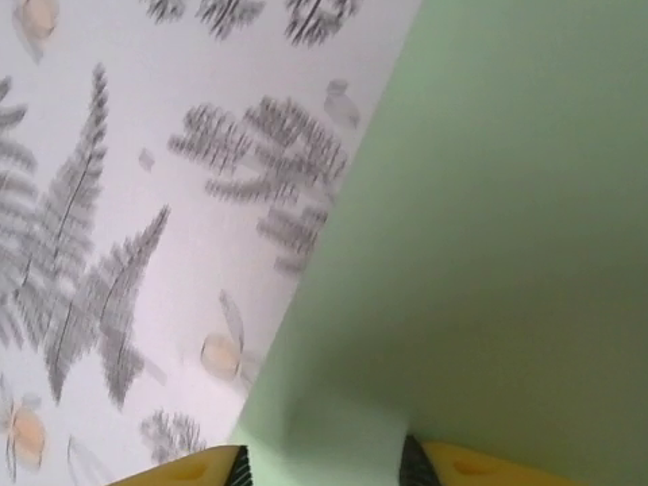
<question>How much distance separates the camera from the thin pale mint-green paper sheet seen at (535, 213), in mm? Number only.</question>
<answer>77</answer>
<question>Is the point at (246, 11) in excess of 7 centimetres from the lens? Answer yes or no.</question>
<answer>Yes</answer>
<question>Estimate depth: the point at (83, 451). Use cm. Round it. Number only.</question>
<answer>13</answer>
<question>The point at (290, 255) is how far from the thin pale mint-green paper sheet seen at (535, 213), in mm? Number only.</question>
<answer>41</answer>
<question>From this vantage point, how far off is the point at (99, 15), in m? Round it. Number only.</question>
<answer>0.10</answer>
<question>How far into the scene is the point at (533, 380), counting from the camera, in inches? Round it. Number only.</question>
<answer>3</answer>
